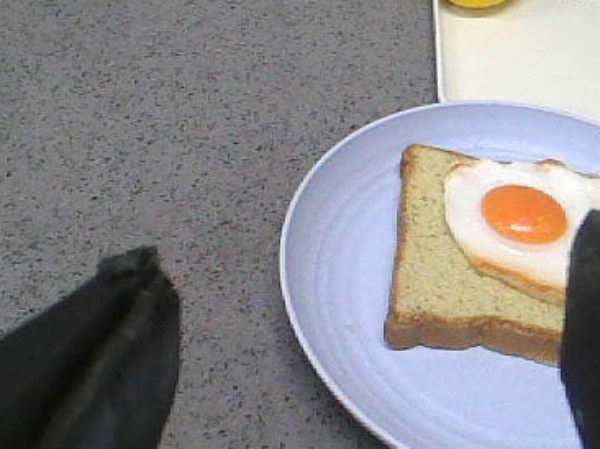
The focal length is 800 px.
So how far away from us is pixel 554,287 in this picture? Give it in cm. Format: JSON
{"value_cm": 34.5}
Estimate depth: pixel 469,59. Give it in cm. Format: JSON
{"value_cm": 51.6}
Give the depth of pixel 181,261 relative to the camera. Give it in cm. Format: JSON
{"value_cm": 39.6}
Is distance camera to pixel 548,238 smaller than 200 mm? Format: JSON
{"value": false}
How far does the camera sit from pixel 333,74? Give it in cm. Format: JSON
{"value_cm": 50.3}
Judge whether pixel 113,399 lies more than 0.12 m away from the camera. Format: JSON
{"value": false}
